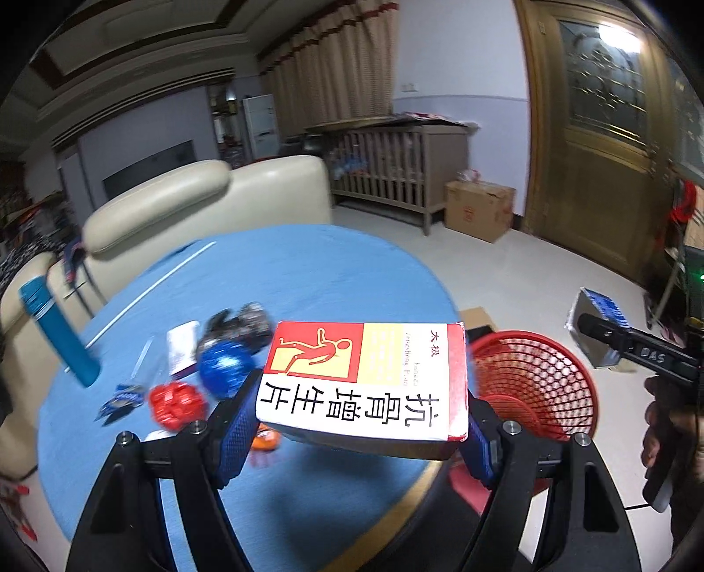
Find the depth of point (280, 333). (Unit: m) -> I'd say 0.118 m.
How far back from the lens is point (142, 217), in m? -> The camera is 0.575 m from point (142, 217).
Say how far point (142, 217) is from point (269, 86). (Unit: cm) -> I'd say 450.8 cm.
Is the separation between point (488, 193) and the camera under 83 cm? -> No
